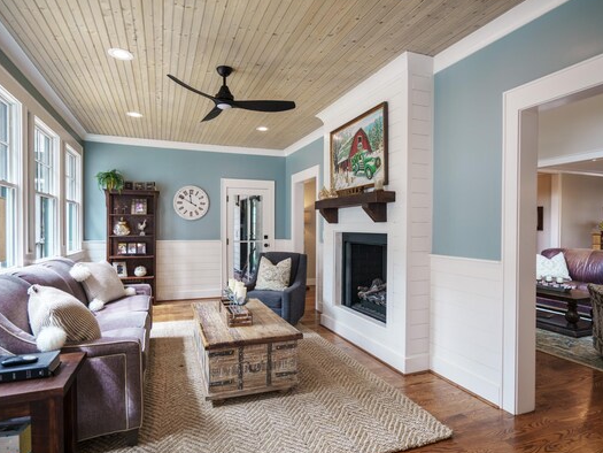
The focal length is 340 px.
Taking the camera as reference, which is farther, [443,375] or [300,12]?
[443,375]

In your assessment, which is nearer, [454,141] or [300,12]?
[300,12]

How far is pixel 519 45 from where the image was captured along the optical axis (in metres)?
2.35

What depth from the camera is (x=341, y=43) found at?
2.70 m

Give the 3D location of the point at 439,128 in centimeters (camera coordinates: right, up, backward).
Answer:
(117, 83, -297)

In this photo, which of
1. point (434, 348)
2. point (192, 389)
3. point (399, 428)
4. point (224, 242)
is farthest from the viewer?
point (224, 242)

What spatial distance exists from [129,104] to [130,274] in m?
2.73

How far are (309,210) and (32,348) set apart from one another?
6103mm

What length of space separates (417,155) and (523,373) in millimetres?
1787

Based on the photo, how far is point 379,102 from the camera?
3276 mm

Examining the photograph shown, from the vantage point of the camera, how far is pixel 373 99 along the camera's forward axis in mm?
3371

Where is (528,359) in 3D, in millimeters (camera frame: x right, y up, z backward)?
(1541, -906, -2372)

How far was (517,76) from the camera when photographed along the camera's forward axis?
2.36m

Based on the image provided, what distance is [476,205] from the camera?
8.60 ft

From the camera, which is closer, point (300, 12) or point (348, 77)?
point (300, 12)

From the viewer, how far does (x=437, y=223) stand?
2973 mm

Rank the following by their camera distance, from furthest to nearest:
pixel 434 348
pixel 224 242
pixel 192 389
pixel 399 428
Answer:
pixel 224 242, pixel 434 348, pixel 192 389, pixel 399 428

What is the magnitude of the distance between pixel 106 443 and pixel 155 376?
0.87 m

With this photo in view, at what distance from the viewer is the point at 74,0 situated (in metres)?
2.10

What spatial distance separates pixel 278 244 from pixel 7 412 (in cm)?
511

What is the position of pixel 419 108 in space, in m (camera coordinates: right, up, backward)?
(1.01, 1.01, -2.98)

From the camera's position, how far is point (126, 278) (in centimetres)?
507

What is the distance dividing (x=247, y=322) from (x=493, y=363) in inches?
71.3
